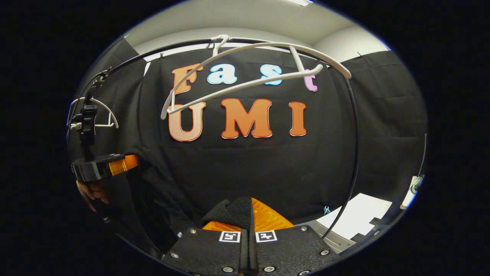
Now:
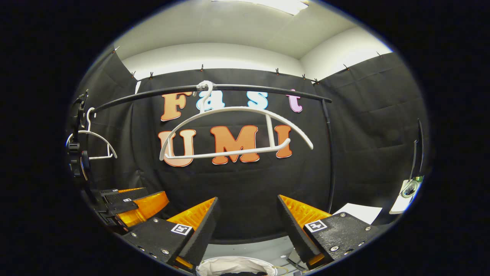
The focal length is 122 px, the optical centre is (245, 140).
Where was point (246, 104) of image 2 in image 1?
[259, 79]
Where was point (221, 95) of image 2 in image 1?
[233, 69]
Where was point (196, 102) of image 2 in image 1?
[207, 76]
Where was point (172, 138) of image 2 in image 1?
[180, 111]
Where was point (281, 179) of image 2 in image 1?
[294, 159]
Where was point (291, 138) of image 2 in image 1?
[305, 115]
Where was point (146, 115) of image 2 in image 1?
[155, 92]
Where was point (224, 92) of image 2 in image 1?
[236, 67]
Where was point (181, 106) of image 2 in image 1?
[191, 80]
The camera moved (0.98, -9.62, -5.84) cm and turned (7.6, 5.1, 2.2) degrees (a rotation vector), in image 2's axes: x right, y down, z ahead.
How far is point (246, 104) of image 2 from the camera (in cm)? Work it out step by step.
Same point in image 1: (259, 79)
Lens distortion: too large to triangulate
Estimated depth ~ 110.1 cm
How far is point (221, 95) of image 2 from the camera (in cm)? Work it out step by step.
Same point in image 1: (233, 69)
Lens distortion: too large to triangulate
Estimated depth ~ 106.9 cm
